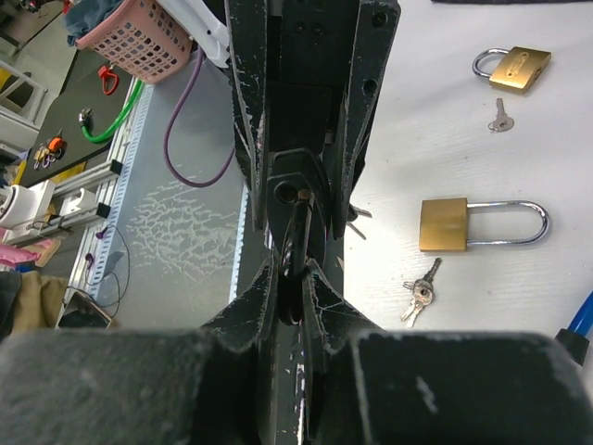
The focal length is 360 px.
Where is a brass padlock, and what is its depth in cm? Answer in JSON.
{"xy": [522, 65], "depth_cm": 38.4}
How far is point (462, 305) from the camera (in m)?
0.346
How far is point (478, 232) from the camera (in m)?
0.362
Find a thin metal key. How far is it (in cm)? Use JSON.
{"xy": [503, 122], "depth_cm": 38.6}
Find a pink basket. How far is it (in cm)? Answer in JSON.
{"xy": [139, 37], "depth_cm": 73.2}
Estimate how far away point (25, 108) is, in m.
4.001
